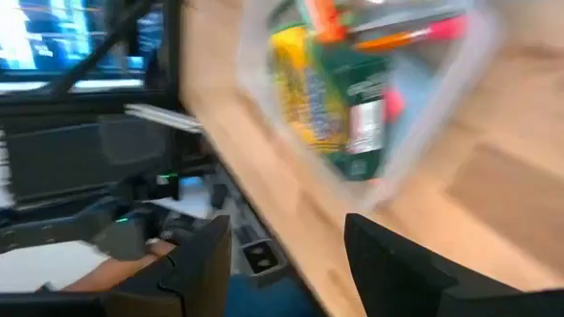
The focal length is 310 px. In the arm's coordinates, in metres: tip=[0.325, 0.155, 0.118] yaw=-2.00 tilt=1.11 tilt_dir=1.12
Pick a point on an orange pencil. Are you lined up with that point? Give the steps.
Orange pencil: at (401, 36)
Spot straight below the gripper: (499, 174)
Gap right in the image ≈ -0.070 m
Gap up in the image ≈ 0.071 m
Image right, in the arm's axes = (cos(yaw), sin(yaw)) = (cos(-2.00), sin(-2.00)) = (-0.416, -0.909)
Image up, in the arm's axes = (-sin(yaw), cos(yaw)) = (0.909, -0.416)
Move = gap right × image right + gap up × image up = -0.070 × (-0.416, -0.909) + 0.071 × (0.909, -0.416) = (0.094, 0.034) m
New position = tip + move = (0.325, 0.155) + (0.094, 0.034) = (0.419, 0.189) m
Distance to move = √(0.094² + 0.034²) = 0.100 m
Lined up (within 0.02 m)? 0.100 ≥ 0.02, so no
